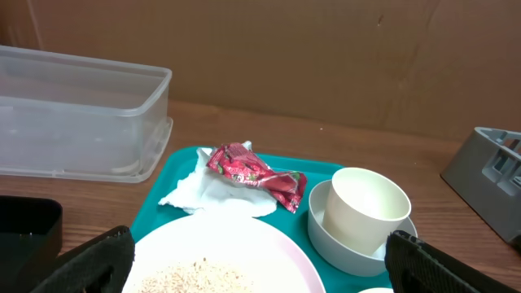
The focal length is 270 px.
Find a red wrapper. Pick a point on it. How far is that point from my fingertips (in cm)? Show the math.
Where the fingertips would meet: pixel (258, 240), depth ~ 9.5 cm
Red wrapper: pixel (256, 172), depth ~ 33.9 cm
Forward = object depth - fingertip depth = 33.9 - 9.5 = 24.4 cm
Right of the fingertips ~ -0.5 cm
Down from the fingertips ~ -0.1 cm
Straight-line distance = sqrt(forward**2 + right**2 + down**2) = sqrt(24.4**2 + (-0.5)**2 + (-0.1)**2) = 24.4 cm
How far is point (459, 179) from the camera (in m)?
0.459
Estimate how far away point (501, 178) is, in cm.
39.2
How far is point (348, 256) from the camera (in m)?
0.262
